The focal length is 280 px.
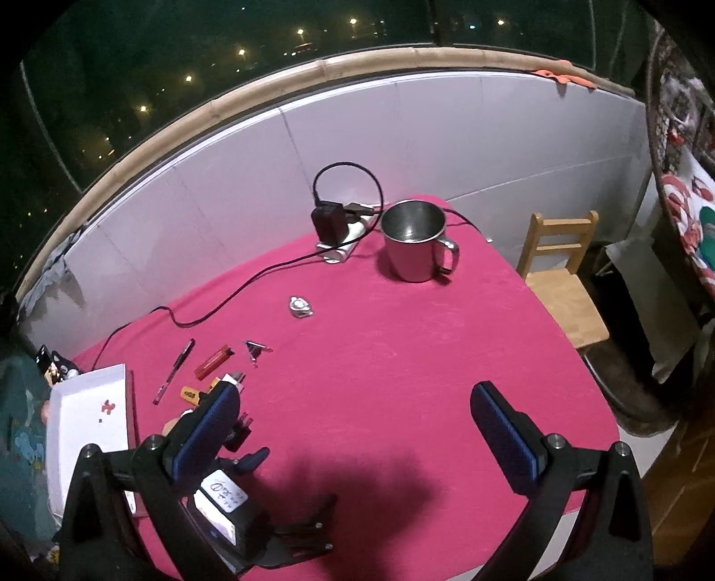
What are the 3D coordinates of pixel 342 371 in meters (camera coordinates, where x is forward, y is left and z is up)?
(0.357, 0.016, -0.093)

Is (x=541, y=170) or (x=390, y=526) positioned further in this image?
(x=541, y=170)

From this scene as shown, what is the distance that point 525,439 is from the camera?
0.068m

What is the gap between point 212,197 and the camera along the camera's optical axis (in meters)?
0.403

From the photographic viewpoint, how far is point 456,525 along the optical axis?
0.717 feet

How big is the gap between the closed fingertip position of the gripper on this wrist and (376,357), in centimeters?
23.2

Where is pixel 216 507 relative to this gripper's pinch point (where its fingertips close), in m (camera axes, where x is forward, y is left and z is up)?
(0.030, 0.116, -0.134)

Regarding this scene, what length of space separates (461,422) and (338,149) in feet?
1.483

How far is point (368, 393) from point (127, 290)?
21.35 inches

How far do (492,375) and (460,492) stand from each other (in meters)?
0.148

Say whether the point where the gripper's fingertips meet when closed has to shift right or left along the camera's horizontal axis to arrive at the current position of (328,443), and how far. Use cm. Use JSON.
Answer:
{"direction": "left", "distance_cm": 3.4}

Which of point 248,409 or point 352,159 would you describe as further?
point 352,159

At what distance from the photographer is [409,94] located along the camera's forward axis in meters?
0.375

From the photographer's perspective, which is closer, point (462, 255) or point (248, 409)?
point (248, 409)

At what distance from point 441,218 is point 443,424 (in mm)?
269

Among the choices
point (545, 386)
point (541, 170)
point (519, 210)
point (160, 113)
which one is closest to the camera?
point (545, 386)

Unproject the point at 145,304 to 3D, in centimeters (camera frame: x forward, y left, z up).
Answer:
(49.1, 47.5, -0.7)

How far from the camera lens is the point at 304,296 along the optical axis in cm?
44.0

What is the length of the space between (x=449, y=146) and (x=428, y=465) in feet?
1.815

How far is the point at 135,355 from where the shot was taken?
0.450 m

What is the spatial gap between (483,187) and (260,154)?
0.502 meters

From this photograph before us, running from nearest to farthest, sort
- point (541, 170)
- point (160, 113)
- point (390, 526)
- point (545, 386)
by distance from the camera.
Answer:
point (390, 526)
point (545, 386)
point (160, 113)
point (541, 170)

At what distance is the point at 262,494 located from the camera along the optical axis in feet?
0.919

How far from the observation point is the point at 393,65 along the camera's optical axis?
361mm

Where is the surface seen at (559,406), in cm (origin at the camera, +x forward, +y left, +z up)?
(25.4, -25.3, -12.9)

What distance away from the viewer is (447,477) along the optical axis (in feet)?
0.835

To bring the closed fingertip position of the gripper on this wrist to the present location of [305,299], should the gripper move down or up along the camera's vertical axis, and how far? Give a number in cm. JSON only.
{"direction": "up", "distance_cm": 4.0}
